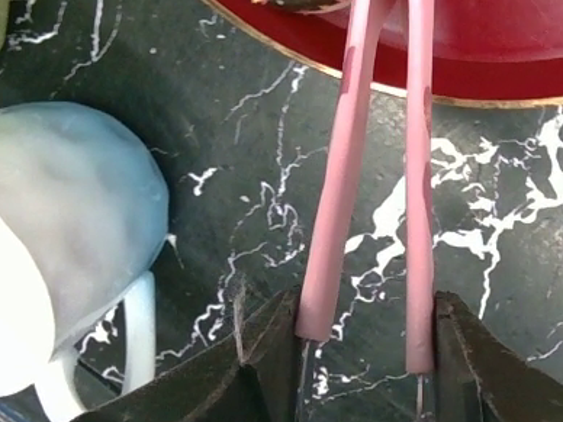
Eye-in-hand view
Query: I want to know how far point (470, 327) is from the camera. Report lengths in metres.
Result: 0.111 metres.
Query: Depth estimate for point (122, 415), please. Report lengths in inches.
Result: 3.1 inches.
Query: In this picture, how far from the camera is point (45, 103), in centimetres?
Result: 26.6 centimetres.
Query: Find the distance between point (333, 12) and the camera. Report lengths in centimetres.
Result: 21.9 centimetres.
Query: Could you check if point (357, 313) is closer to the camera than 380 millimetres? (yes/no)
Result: Yes.
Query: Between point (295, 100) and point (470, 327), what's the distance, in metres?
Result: 0.154 metres.
